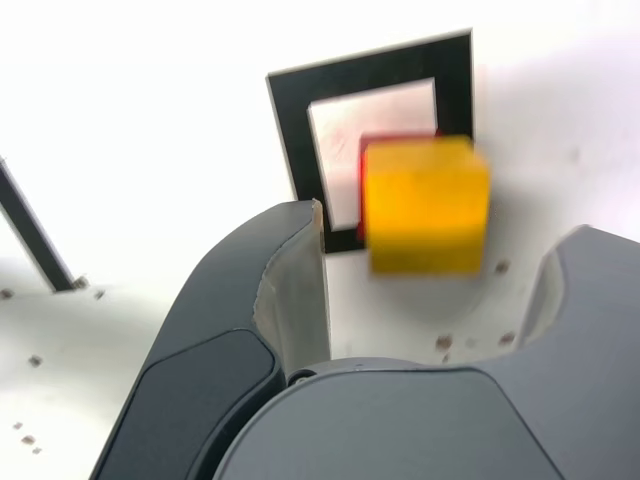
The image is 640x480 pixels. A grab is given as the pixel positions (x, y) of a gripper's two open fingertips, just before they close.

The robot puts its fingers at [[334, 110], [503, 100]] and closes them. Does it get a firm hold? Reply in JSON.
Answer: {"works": false, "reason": "slips"}

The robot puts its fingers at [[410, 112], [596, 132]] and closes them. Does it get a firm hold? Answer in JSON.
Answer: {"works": false, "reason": "slips"}

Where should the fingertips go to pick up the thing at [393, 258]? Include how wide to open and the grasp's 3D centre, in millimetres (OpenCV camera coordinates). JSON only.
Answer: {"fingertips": [[342, 200], [494, 192]], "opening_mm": 66, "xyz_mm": [44, -20, 173]}

